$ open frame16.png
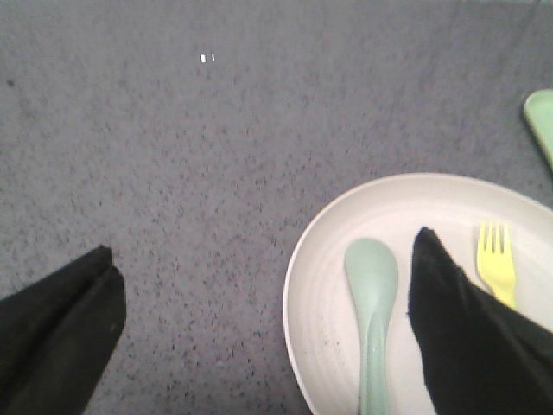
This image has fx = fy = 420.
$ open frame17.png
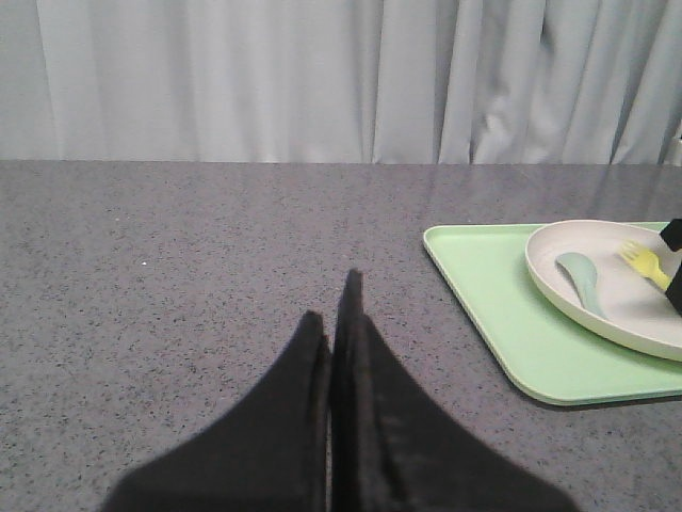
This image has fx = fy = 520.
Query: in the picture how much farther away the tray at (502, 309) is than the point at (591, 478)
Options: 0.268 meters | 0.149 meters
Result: 0.149 meters
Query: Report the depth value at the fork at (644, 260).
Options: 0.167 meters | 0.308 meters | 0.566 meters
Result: 0.566 meters
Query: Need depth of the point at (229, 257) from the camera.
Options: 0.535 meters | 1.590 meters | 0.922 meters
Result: 0.535 meters
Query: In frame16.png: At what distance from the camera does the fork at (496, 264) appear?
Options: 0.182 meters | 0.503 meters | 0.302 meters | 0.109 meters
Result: 0.302 meters
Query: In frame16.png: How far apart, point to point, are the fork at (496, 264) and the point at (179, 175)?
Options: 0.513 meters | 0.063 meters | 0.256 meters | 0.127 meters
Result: 0.256 meters
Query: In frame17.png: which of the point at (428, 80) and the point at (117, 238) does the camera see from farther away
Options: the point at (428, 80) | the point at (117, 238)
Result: the point at (428, 80)
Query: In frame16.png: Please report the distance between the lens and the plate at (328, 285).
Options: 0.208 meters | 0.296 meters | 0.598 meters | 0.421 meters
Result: 0.296 meters
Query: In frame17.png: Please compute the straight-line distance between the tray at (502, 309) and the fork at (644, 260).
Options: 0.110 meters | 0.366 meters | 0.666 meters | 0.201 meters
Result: 0.201 meters
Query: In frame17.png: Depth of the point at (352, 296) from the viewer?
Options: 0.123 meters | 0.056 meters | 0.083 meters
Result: 0.123 meters
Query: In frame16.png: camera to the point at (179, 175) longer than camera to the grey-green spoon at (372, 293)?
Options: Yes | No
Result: Yes
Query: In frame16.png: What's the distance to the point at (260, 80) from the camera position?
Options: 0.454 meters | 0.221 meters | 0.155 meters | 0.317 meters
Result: 0.454 meters
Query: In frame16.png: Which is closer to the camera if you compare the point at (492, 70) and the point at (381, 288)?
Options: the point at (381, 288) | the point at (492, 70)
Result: the point at (381, 288)
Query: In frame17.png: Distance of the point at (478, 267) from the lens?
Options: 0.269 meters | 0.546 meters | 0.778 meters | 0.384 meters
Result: 0.546 meters
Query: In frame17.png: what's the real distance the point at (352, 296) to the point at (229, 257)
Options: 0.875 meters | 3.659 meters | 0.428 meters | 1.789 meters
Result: 0.428 meters
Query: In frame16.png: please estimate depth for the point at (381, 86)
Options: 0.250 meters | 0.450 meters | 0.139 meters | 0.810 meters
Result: 0.450 meters
